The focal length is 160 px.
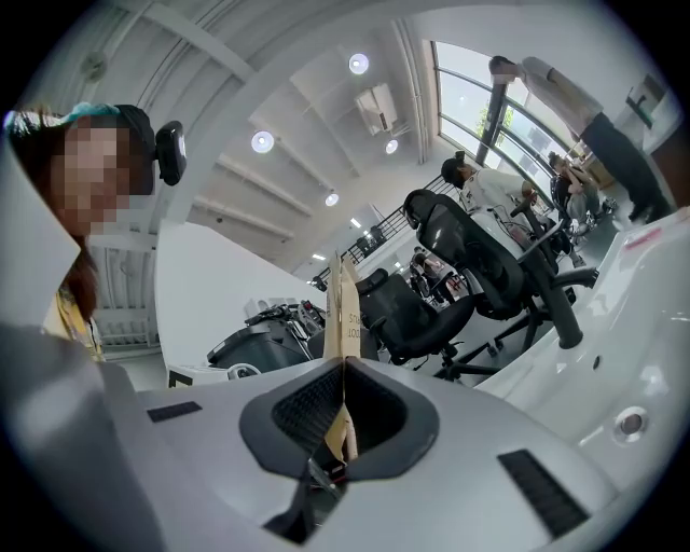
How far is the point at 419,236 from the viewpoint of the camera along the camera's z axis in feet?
3.104

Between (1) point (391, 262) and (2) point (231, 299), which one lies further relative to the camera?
(1) point (391, 262)

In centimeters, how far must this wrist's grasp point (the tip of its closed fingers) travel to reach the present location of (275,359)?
89.2

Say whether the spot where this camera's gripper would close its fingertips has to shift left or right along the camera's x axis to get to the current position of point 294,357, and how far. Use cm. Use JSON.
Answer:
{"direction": "left", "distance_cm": 30.5}

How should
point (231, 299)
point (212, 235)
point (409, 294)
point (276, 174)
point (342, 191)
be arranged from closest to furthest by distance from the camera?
point (409, 294), point (231, 299), point (212, 235), point (276, 174), point (342, 191)

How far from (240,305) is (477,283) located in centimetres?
276.7

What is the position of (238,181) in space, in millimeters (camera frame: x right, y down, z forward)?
(-3196, -2824, 3938)

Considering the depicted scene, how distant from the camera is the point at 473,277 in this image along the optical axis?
0.725 metres

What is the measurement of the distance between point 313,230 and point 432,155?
5414mm

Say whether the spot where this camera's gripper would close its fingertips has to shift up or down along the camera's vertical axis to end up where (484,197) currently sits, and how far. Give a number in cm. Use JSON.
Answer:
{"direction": "up", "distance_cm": 45.8}

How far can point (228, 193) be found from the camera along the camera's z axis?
157.45 inches

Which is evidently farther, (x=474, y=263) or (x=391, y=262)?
(x=391, y=262)

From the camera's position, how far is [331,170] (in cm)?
506.8

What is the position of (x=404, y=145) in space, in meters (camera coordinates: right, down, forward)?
(2.140, -4.814, 4.829)

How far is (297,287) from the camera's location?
12.394 feet

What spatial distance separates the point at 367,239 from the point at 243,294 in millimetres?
4795

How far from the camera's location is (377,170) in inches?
213.20

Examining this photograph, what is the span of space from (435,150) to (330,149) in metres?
3.666

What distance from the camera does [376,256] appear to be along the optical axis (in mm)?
5410

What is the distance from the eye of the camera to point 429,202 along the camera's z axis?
2.386 ft

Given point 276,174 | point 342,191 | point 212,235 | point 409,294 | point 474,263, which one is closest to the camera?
point 474,263

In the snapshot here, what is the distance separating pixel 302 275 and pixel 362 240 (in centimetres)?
300.3

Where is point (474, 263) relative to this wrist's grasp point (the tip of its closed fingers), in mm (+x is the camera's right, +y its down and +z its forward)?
(654, -118, 589)

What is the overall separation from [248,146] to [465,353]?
19.311 ft

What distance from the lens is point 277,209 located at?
545.7 centimetres

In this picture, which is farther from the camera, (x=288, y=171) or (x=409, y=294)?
(x=288, y=171)

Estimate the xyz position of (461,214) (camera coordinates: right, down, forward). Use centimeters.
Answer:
(51.8, -28.0, 61.5)
